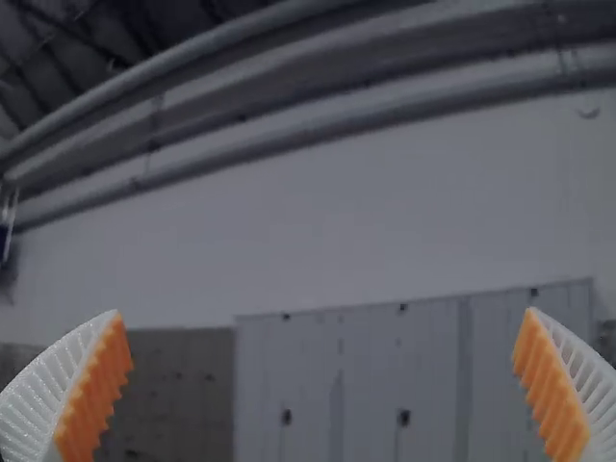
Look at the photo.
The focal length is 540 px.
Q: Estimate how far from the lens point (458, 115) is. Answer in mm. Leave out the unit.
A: 3959
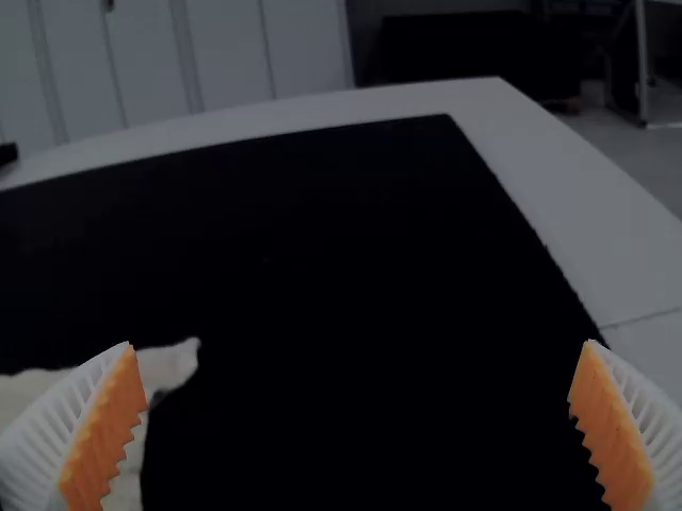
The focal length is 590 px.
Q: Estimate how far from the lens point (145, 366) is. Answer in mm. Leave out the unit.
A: 420
